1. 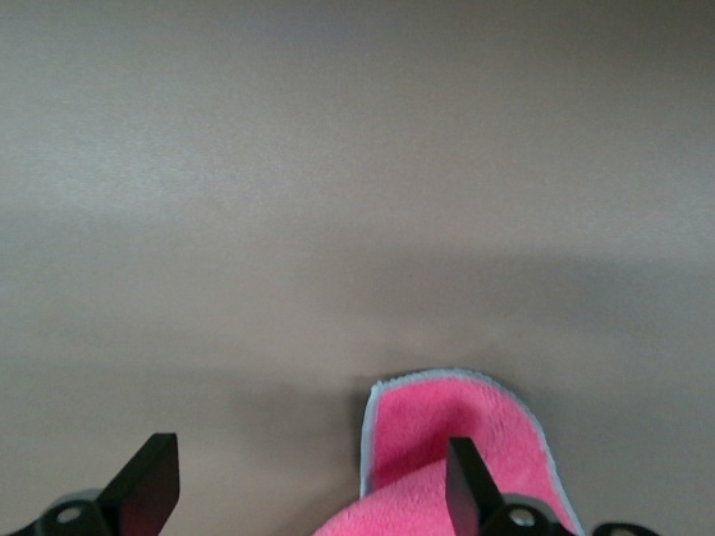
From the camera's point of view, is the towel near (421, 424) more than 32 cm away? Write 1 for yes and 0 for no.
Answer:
0
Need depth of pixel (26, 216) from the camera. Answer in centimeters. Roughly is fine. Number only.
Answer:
22
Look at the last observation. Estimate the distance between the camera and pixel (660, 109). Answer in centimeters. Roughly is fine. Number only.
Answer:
21
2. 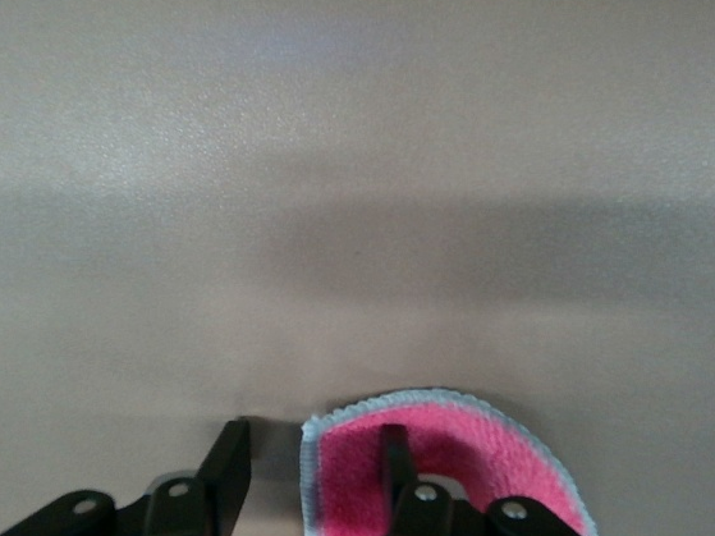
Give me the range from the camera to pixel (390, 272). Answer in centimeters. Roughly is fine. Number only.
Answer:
15
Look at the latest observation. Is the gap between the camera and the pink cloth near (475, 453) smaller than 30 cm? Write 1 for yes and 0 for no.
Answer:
1
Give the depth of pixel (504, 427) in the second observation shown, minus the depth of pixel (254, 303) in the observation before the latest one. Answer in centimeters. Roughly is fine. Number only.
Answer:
-8
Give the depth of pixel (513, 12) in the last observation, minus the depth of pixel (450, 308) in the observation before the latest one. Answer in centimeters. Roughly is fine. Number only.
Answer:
-9
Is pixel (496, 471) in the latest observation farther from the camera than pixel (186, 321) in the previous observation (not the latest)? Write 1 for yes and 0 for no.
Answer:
0
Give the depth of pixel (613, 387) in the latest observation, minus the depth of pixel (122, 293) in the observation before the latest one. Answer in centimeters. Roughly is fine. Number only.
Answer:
-8
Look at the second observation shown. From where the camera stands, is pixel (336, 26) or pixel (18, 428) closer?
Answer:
pixel (336, 26)
